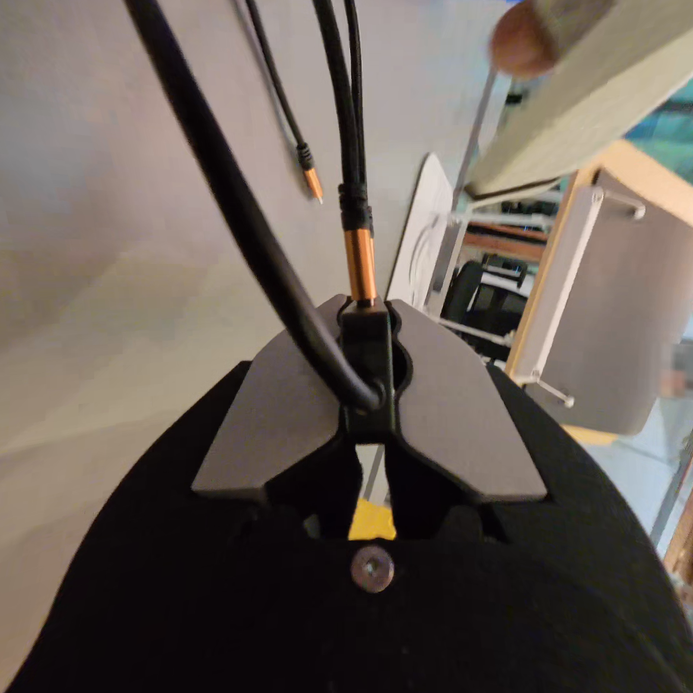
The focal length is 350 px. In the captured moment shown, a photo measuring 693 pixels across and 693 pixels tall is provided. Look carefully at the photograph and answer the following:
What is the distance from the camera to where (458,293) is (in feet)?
5.925

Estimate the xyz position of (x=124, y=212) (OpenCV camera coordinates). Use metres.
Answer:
(-0.082, -0.050, 0.134)

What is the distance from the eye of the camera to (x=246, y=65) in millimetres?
154

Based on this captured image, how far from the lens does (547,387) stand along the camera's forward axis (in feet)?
1.254

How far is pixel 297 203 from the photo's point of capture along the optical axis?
21.6 centimetres

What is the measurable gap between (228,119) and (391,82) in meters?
0.175

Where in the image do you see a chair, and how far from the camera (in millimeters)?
[606,319], 391 millimeters

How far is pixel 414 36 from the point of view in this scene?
0.268 meters

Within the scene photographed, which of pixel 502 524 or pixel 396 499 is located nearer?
pixel 502 524

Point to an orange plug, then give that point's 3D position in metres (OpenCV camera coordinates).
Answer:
[359, 265], at (0.004, -0.021, 0.089)

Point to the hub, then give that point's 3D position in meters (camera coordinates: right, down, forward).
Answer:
[363, 332], at (0.004, -0.003, 0.076)

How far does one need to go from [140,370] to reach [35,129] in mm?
93

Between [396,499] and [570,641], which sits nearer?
[570,641]

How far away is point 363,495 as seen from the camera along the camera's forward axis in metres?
0.595

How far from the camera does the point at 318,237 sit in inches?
9.72

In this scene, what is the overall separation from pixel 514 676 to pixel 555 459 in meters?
0.038

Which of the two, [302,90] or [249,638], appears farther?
[302,90]

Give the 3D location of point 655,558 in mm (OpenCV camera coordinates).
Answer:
(49, 33, 53)

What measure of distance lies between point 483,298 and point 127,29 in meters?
2.330

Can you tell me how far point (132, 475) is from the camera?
69 mm
